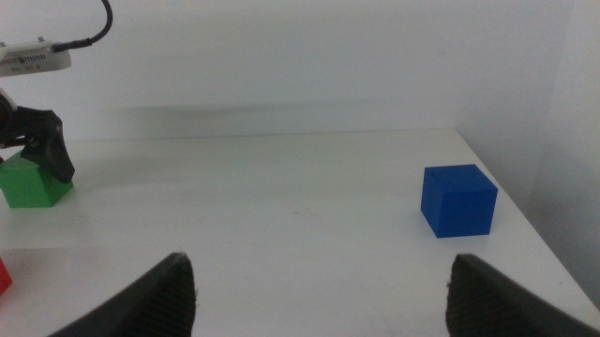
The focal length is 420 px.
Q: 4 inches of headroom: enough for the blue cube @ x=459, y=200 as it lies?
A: Yep.
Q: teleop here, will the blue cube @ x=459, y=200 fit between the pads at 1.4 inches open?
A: Nope.
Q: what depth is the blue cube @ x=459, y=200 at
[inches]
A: Approx. 14.8 inches.
